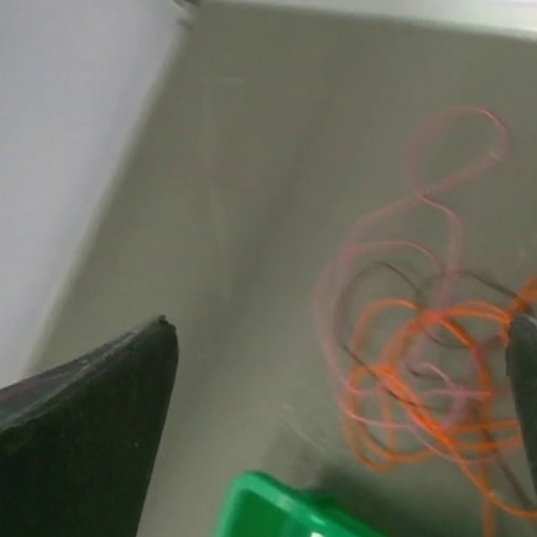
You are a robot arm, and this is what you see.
1. For alignment with the green tray at <285, 534>, what lateral step should the arm take? Reply in plain English.
4.6 cm to the left or so.
2. Measured only along the gripper's pointing direction, how far away from the fingertips is the green tray at <285, 534>? Reply in plain English.
Still 2.9 cm.
